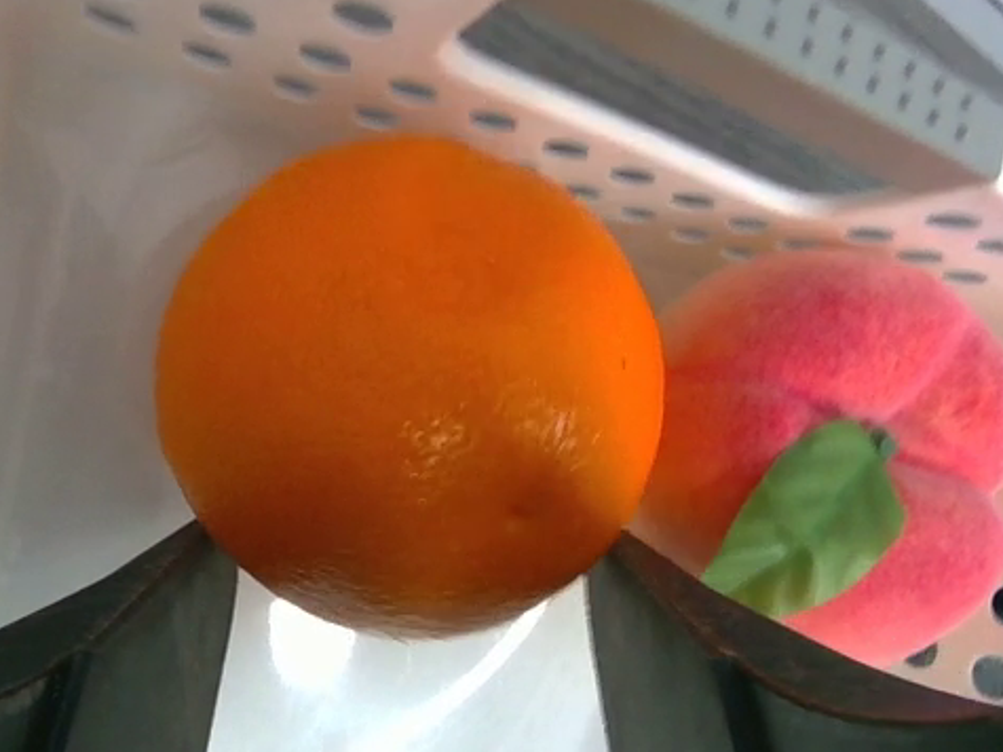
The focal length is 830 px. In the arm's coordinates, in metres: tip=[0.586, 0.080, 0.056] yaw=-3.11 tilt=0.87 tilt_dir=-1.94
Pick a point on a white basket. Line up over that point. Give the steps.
White basket: at (7, 121)
Going straight down, the gripper lands at: (406, 535)
Offset right in the image ≈ -0.064 m
Offset up in the image ≈ 0.070 m
Image right, in the arm's axes = (cos(yaw), sin(yaw)) = (cos(-3.11), sin(-3.11)) = (-1.000, -0.032)
Image up, in the arm's axes = (-sin(yaw), cos(yaw)) = (0.032, -1.000)
Move = offset right × image right + offset up × image up = -0.064 × (-1.000, -0.032) + 0.070 × (0.032, -1.000) = (0.066, -0.068) m
Goal = tip + move = (0.586, 0.080) + (0.066, -0.068) = (0.652, 0.012) m
Distance to move = √(0.066² + (-0.068)²) = 0.095 m
Lined up to begin with (within 0.02 m)? 0.095 ≥ 0.02, so no
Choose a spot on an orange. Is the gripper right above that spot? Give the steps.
Orange: at (410, 353)
Going straight down, the gripper lands at: (406, 535)
Offset right in the image ≈ -0.017 m
Offset up in the image ≈ 0.033 m
Image right, in the arm's axes = (cos(yaw), sin(yaw)) = (cos(-3.11), sin(-3.11)) = (-1.000, -0.032)
Image up, in the arm's axes = (-sin(yaw), cos(yaw)) = (0.032, -1.000)
Move = offset right × image right + offset up × image up = -0.017 × (-1.000, -0.032) + 0.033 × (0.032, -1.000) = (0.018, -0.032) m
Goal = tip + move = (0.586, 0.080) + (0.018, -0.032) = (0.604, 0.048) m
Distance to move = √(0.018² + (-0.032)²) = 0.037 m
Lined up (within 0.02 m)? 0.037 ≥ 0.02, so no
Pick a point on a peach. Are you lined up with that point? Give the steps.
Peach: at (790, 343)
Going straight down, the gripper lands at: (406, 535)
Offset right in the image ≈ 0.054 m
Offset up in the image ≈ 0.035 m
Image right, in the arm's axes = (cos(yaw), sin(yaw)) = (cos(-3.11), sin(-3.11)) = (-1.000, -0.032)
Image up, in the arm's axes = (-sin(yaw), cos(yaw)) = (0.032, -1.000)
Move = offset right × image right + offset up × image up = 0.054 × (-1.000, -0.032) + 0.035 × (0.032, -1.000) = (-0.053, -0.037) m
Goal = tip + move = (0.586, 0.080) + (-0.053, -0.037) = (0.533, 0.043) m
Distance to move = √((-0.053)² + (-0.037)²) = 0.065 m
Lined up (within 0.02 m)? 0.065 ≥ 0.02, so no
